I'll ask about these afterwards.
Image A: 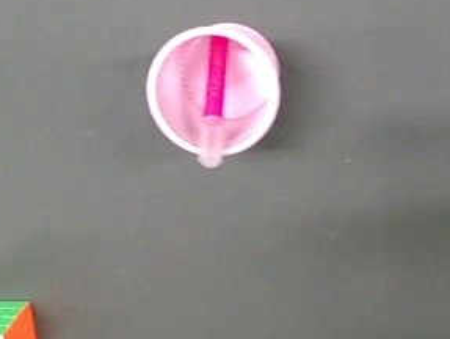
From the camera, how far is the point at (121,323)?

59.6 centimeters

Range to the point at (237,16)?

49.9 centimeters

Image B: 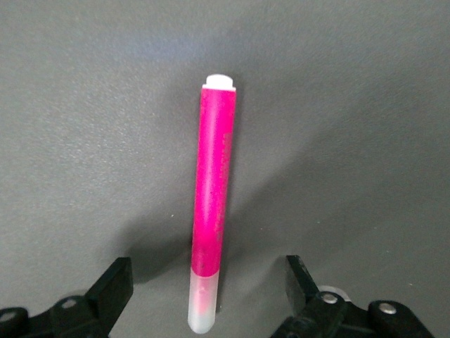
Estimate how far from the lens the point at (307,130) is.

13.9 centimeters

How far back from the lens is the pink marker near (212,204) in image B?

13.2 centimeters

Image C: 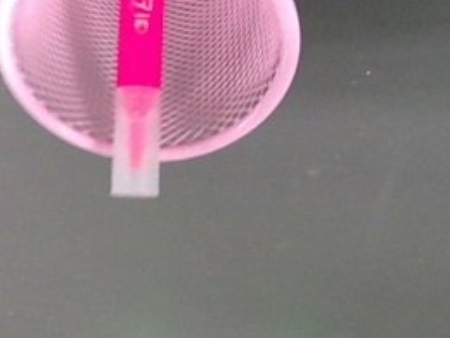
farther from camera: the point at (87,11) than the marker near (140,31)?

yes

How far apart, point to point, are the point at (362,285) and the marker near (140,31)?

29.4 centimeters

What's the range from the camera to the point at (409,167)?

37.4 centimeters

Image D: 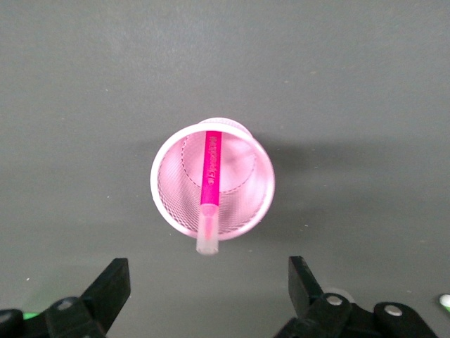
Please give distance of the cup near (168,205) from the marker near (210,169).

4.4 centimeters

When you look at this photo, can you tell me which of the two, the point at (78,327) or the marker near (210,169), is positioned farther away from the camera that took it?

the marker near (210,169)

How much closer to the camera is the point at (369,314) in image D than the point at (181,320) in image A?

48.5 centimeters

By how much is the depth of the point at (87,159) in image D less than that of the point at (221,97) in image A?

15.2 centimeters

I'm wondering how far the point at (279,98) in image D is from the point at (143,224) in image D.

20.4 centimeters

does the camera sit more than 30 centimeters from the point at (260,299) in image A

yes

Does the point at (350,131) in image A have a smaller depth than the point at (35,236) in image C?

no

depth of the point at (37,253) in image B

14.8 centimeters

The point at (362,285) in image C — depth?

45.6 centimeters

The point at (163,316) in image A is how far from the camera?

58.8 centimeters

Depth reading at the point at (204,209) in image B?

13.3 centimeters

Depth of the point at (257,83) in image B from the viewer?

13.3 centimeters

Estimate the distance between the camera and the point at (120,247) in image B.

14.9 centimeters

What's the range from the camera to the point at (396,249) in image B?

15.7 centimeters

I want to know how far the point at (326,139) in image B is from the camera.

14.1 centimeters

